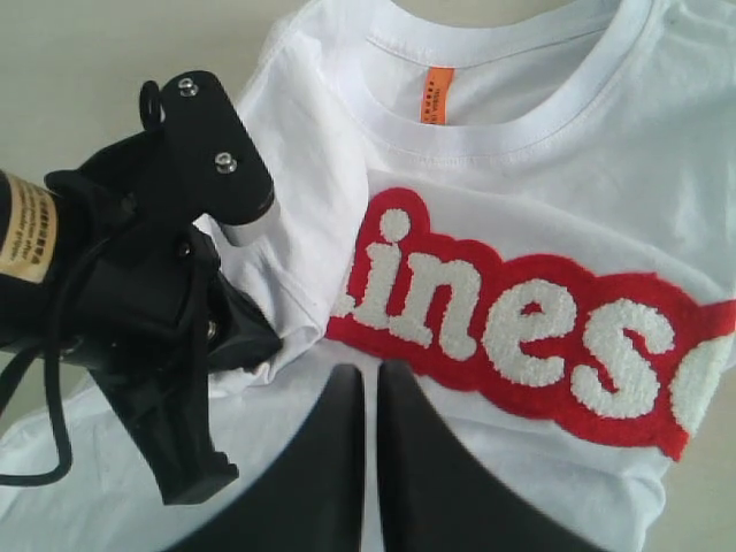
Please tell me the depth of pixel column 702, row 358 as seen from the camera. 21.5 centimetres
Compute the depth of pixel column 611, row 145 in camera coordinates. 27.8 centimetres
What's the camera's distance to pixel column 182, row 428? 20.1 centimetres
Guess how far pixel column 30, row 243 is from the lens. 17.1 centimetres
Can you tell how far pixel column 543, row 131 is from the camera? 29.0 centimetres
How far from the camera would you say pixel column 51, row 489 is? 32.4 centimetres
